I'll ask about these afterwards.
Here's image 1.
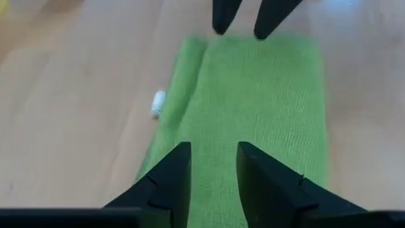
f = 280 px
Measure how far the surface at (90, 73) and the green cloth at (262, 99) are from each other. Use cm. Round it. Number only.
15
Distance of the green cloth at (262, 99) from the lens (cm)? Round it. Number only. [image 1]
20
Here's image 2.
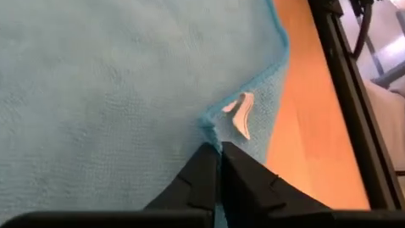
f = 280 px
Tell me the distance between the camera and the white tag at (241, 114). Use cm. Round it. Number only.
15
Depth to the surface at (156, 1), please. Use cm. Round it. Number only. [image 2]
17
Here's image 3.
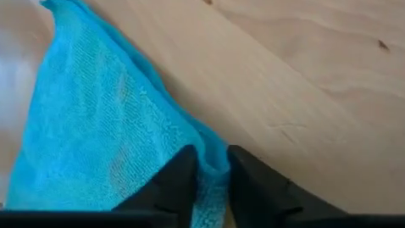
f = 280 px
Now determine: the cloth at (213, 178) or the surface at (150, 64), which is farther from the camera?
surface at (150, 64)
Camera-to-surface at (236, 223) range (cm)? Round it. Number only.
9
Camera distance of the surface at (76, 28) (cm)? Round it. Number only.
18
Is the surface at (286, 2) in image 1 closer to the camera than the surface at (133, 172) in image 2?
Nope.
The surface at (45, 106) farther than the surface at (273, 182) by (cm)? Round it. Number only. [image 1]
14
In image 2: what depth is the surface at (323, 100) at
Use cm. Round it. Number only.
20
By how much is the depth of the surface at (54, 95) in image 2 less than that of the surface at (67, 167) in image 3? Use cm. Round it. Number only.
7
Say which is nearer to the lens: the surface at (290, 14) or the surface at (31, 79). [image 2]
surface at (31, 79)
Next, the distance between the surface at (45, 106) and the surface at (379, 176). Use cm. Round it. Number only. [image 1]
24
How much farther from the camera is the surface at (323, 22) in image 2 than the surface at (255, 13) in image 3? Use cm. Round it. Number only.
15
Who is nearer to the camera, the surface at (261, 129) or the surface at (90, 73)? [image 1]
surface at (261, 129)
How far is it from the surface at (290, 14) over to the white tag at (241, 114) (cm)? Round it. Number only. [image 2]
13
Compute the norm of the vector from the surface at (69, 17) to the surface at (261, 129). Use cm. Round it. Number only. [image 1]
24
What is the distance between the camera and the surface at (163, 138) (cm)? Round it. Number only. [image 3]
13
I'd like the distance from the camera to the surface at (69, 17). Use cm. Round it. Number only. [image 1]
28
